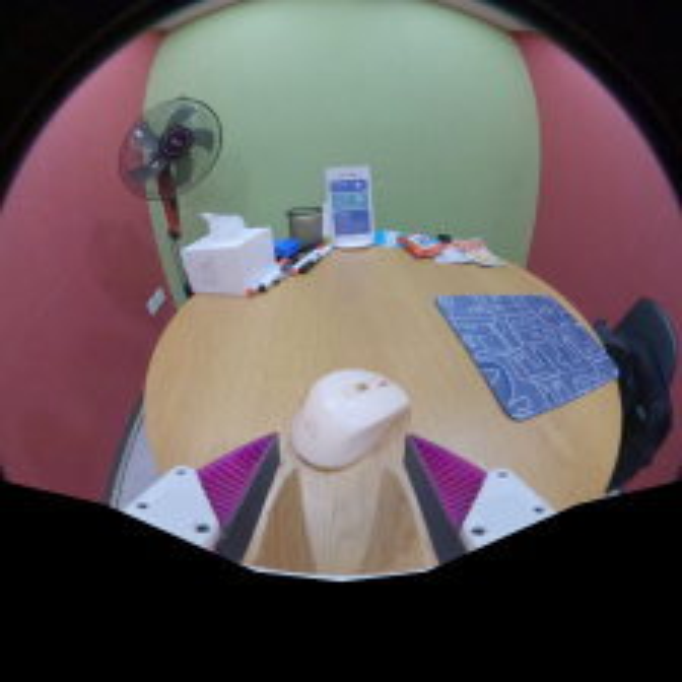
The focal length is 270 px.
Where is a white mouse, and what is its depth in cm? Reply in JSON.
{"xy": [345, 412], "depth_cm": 20.4}
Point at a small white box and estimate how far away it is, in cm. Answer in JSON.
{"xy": [211, 266], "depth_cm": 42.4}
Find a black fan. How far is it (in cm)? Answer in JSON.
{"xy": [175, 144], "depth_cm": 57.4}
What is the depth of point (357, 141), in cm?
104.1
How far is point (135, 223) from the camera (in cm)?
99.6
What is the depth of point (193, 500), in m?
0.074
